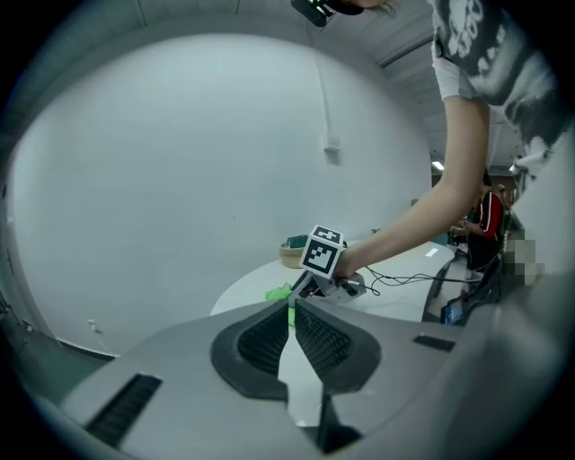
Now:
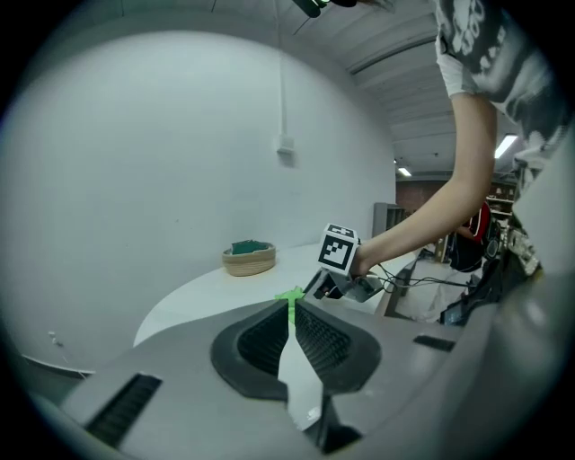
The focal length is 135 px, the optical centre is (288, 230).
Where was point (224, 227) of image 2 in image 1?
[277, 223]
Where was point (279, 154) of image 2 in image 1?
[326, 152]
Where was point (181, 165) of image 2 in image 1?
[236, 164]
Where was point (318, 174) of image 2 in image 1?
[361, 172]
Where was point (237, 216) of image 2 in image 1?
[289, 213]
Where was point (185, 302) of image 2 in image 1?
[251, 292]
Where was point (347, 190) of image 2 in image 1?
[386, 187]
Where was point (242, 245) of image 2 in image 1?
[297, 240]
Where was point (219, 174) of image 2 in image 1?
[273, 173]
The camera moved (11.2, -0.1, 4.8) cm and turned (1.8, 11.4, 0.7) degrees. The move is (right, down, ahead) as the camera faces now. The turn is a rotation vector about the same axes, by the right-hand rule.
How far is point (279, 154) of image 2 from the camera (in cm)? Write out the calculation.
Same point in image 1: (326, 152)
Lens distortion: too large to triangulate
Estimated depth ≈ 67.8 cm
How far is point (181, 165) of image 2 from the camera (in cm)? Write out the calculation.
Same point in image 1: (236, 164)
Lens distortion: too large to triangulate
Estimated depth ≈ 44.7 cm
